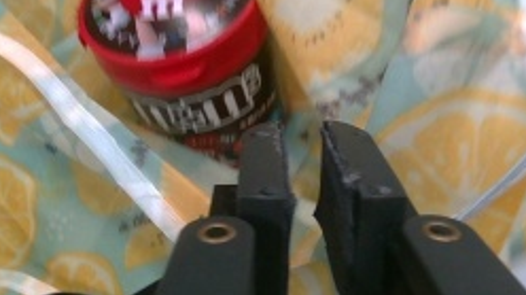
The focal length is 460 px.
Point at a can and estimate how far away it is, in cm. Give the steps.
Pixel: (177, 37)
Edge pixels: (114, 80), (263, 20)
Span in the image = √((263 - 114)² + (80 - 20)²) = 161 px
Physical span ≈ 5.2 cm
Distance from the camera = focal length · physical span / span in the image = 460 · 5.2 / 161 = 14.9 cm
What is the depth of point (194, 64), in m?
0.141
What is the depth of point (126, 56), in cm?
14.1
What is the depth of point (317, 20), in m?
0.144
